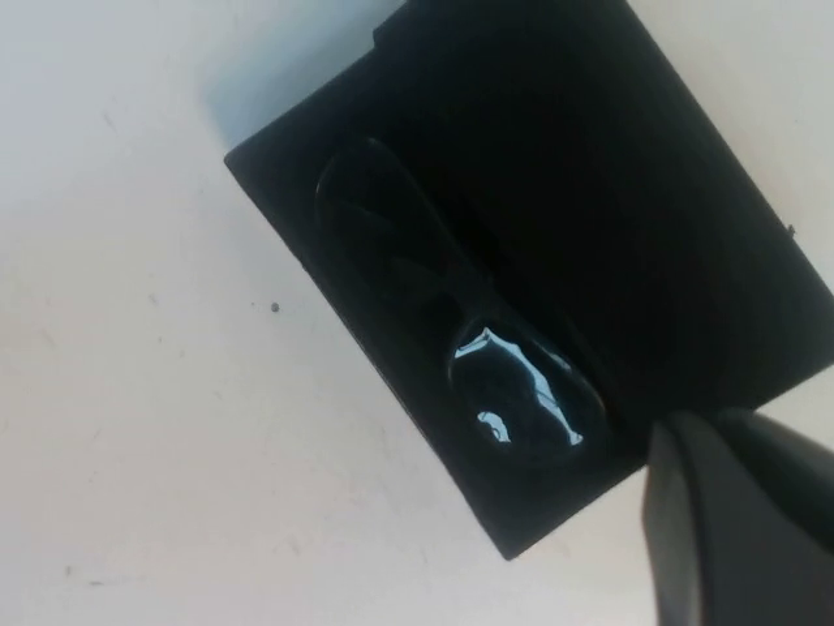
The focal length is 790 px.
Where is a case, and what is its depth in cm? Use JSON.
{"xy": [652, 171], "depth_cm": 26.0}
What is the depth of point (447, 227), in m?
0.268
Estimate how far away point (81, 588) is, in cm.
30.6
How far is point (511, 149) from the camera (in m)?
0.265
